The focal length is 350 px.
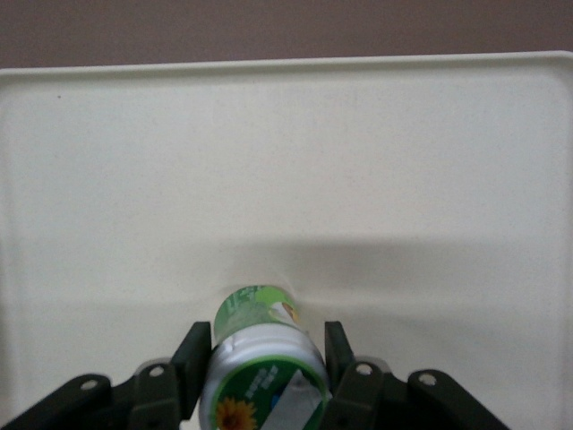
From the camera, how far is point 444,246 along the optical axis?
22.0 centimetres

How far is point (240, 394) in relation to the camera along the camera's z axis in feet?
0.42

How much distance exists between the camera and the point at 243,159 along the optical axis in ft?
0.70

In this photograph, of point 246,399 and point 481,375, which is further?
point 481,375

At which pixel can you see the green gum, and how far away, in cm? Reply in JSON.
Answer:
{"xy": [259, 312], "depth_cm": 16.4}

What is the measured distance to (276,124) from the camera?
0.699 feet

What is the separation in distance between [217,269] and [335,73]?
0.467ft

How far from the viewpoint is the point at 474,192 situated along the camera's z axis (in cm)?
21.7

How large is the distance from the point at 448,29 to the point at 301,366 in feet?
0.69

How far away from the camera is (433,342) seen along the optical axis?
225 millimetres

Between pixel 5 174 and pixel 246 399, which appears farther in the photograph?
pixel 5 174

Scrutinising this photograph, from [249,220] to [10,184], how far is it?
0.15 metres

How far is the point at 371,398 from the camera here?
0.296 feet

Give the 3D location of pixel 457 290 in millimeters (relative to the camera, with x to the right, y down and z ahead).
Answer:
(108, 49, 222)

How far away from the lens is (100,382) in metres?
0.10

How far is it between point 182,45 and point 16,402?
256mm

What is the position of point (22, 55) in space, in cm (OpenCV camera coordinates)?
(-16.5, -9.9, 21.1)
